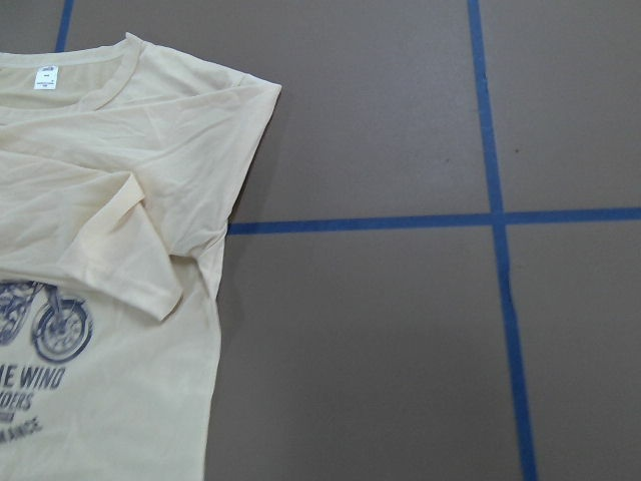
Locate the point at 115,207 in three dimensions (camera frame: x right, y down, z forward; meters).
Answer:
(-0.167, -0.025, 0.375)

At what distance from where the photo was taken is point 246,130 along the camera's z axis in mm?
399

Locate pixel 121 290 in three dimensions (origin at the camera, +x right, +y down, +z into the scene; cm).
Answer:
(-15.5, 4.0, 35.9)

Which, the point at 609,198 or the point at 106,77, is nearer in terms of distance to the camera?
the point at 609,198

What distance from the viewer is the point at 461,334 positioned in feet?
1.083

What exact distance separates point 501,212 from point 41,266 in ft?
1.202

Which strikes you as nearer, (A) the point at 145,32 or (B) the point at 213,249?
(B) the point at 213,249

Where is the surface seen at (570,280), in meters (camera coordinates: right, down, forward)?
(0.178, 0.029, 0.332)

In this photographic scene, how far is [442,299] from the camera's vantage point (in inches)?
13.35

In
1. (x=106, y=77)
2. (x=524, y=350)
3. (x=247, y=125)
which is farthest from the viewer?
(x=106, y=77)

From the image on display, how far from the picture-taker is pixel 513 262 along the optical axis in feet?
1.118

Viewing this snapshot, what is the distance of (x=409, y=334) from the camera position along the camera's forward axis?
0.335 m

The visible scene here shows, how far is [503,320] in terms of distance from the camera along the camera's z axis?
329 millimetres

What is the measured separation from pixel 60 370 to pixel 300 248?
0.207 m

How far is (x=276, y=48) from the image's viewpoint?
425 millimetres

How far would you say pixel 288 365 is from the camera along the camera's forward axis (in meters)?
0.339

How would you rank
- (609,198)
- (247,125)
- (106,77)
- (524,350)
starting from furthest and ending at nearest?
(106,77) > (247,125) > (609,198) > (524,350)

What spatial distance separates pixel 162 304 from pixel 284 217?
0.382 ft

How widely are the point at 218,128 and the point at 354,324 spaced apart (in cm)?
20.5

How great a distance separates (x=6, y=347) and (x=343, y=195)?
29.4 cm

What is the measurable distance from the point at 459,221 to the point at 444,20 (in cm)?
19.0

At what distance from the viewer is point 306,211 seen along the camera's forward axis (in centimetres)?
37.3

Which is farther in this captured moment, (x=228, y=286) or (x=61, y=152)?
(x=61, y=152)
